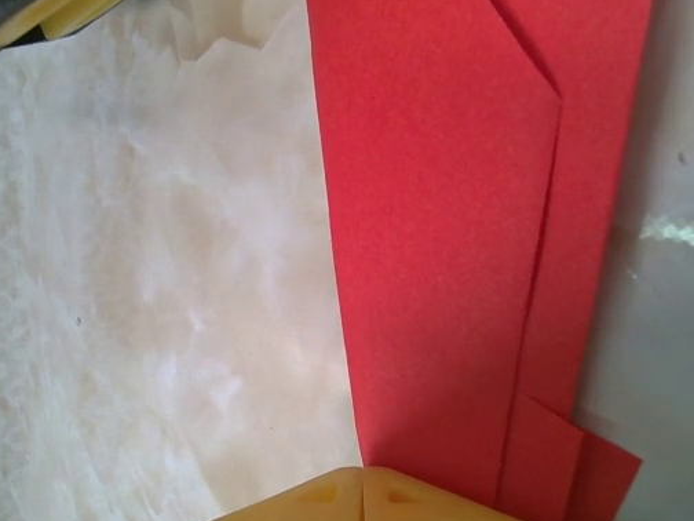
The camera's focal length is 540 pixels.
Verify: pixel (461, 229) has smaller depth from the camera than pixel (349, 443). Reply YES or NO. YES
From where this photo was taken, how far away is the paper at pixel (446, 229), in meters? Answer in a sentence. The camera is 0.080 metres from the paper at pixel (446, 229).
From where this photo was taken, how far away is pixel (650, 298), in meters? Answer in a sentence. The depth is 0.062 metres.
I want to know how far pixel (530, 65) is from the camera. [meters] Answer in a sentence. The depth is 0.070 metres.
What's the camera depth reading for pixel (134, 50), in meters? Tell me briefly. Close to 0.155 metres.
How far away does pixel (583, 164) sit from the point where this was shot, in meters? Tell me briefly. Roughly 0.066 metres from the viewpoint.
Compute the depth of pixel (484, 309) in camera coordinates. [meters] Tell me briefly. Maybe 0.077 metres.
